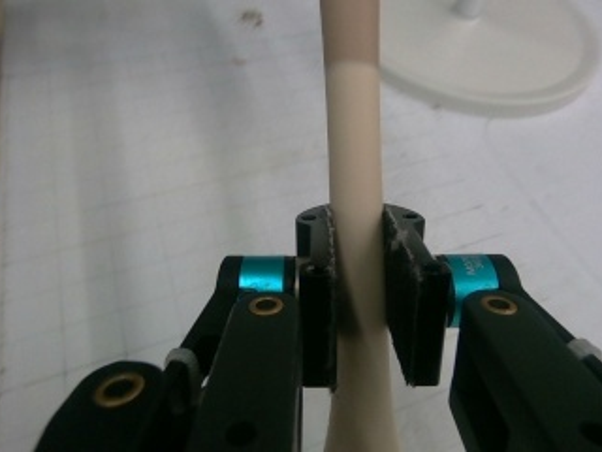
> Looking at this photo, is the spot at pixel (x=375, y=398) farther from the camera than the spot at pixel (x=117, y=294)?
No.
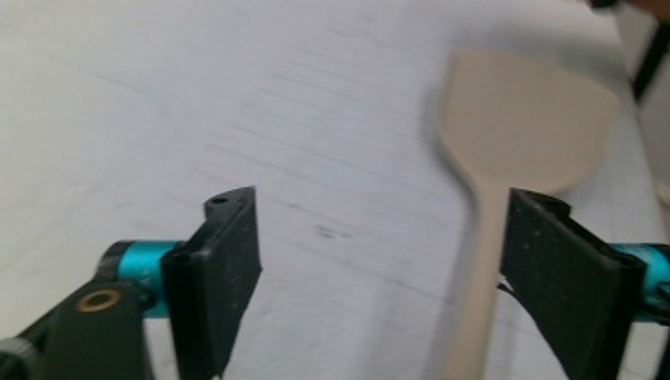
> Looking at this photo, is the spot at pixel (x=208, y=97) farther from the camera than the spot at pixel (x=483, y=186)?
Yes.
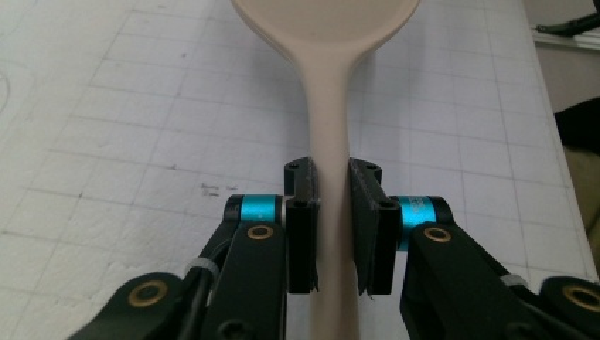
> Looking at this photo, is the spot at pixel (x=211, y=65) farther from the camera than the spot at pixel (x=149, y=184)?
Yes.
